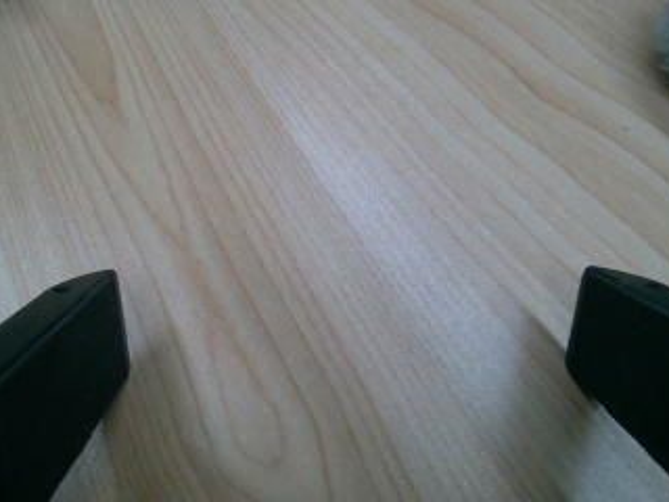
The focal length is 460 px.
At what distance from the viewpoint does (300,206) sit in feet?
0.369

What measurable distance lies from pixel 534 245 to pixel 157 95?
10.8 cm

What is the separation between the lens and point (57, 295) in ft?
0.232

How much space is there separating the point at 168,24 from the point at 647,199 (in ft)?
0.479

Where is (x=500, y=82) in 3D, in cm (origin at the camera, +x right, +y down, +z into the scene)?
(4.8, -4.9, 13.6)

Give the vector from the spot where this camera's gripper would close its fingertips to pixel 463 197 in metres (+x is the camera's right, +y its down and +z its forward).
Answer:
(0.031, -0.020, 0.004)

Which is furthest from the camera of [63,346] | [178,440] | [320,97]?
[320,97]

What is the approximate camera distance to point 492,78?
136mm

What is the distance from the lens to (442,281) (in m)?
0.106

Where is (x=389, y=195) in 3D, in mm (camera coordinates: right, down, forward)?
(14, -14, 116)

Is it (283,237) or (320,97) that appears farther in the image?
(320,97)

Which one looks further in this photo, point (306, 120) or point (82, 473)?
point (306, 120)

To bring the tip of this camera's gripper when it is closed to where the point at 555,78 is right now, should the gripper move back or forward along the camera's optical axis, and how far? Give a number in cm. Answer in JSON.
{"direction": "forward", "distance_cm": 2.5}

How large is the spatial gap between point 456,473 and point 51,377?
2.86 inches

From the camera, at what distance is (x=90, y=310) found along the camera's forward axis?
70 millimetres

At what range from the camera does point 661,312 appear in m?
0.068

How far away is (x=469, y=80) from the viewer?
0.444 feet

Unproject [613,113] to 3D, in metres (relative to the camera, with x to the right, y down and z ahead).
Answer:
(0.078, -0.039, 0.132)

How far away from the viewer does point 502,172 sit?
0.121m

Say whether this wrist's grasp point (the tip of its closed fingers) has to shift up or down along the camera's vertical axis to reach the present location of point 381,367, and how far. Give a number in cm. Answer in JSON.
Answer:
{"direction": "down", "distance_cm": 1.8}

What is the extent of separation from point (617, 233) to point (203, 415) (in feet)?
0.344

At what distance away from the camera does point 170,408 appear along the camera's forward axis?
0.292 feet

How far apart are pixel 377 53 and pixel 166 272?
0.091m

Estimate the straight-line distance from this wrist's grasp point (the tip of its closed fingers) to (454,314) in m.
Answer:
0.028

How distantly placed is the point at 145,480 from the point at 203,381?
0.020 meters

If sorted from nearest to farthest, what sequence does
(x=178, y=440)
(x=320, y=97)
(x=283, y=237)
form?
(x=178, y=440) < (x=283, y=237) < (x=320, y=97)

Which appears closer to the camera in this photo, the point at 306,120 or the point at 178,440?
the point at 178,440
